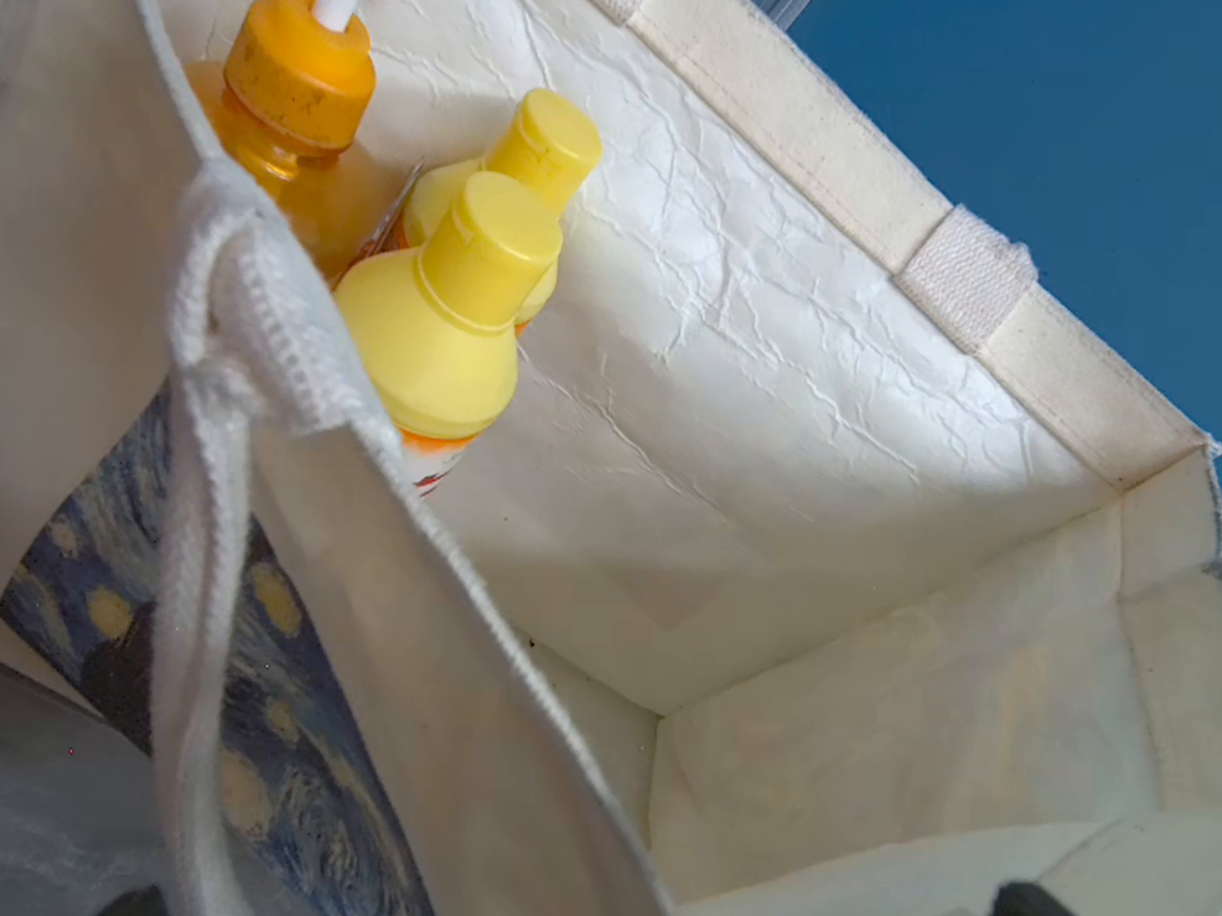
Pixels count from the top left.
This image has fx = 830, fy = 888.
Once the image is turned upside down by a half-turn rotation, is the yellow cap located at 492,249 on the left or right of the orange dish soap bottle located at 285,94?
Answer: Left
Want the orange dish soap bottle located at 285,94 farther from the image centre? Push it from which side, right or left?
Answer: Right
